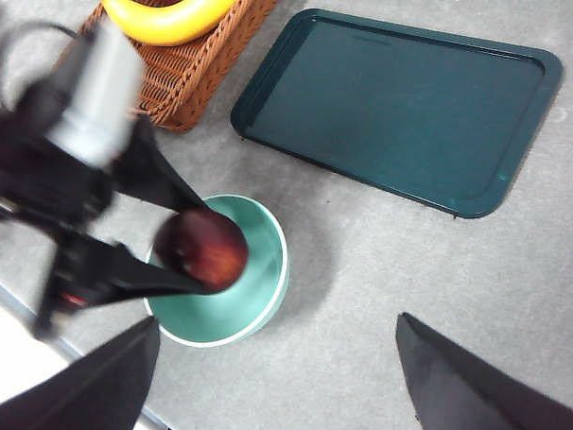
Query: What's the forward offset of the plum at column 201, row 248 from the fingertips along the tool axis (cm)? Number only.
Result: 14.3
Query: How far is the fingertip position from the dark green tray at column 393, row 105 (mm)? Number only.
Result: 317
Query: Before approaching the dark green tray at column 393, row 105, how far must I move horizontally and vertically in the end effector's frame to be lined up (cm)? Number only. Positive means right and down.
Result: (10.5, -3.4)
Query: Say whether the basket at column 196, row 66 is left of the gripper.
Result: yes
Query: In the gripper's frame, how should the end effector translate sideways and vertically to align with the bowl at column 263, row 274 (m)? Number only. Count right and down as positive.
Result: (-0.012, 0.093)
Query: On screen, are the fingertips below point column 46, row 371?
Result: no
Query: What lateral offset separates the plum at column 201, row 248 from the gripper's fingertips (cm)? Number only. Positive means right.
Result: -4.9
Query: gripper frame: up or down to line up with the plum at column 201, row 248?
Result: down
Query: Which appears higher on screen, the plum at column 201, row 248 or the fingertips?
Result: the plum at column 201, row 248
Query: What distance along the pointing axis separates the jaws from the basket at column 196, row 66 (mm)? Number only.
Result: 326
